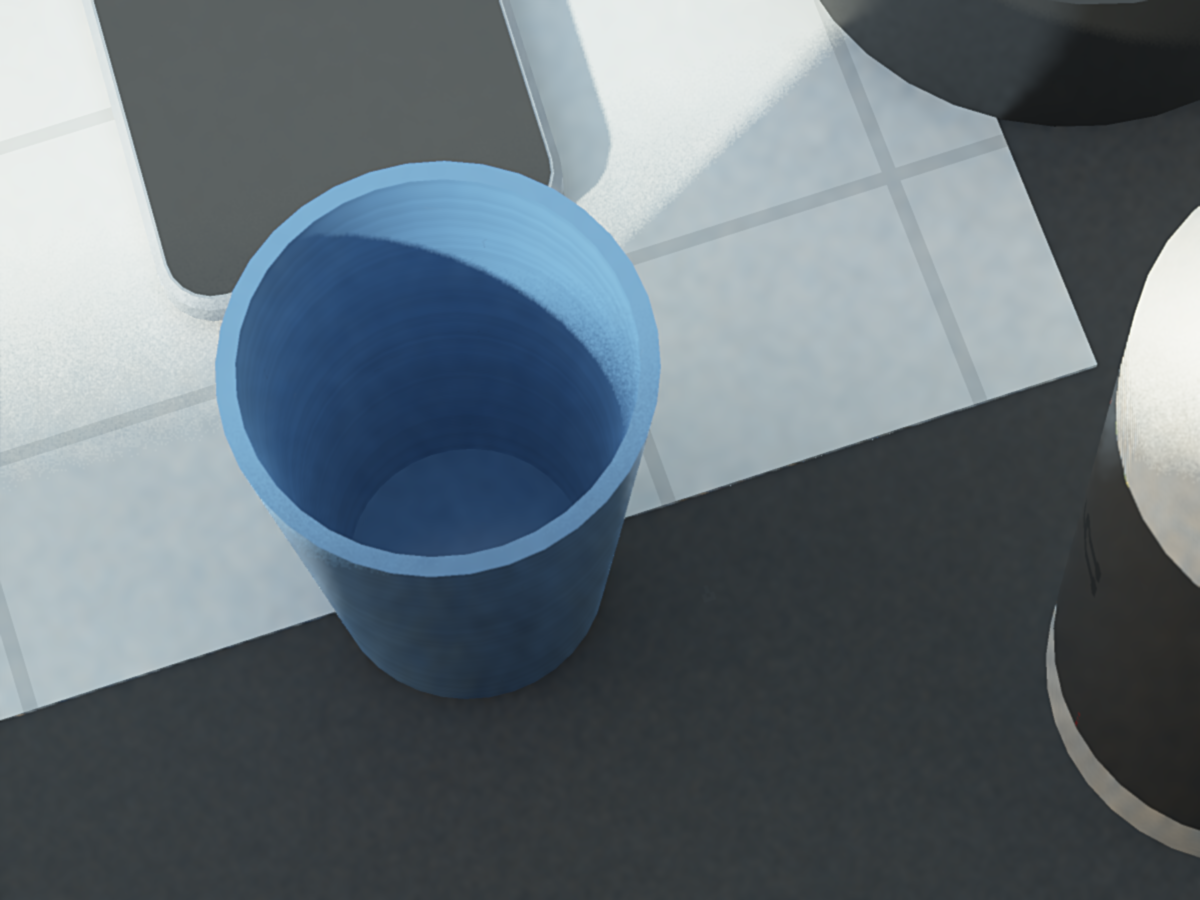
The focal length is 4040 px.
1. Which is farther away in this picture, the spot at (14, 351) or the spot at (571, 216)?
The spot at (14, 351)
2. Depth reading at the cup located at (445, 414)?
26.8 inches
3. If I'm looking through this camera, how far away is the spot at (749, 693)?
26.8 inches
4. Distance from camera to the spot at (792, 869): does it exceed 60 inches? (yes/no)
No
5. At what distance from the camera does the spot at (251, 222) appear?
27.7 inches
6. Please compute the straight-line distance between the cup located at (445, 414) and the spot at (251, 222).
2.1 inches
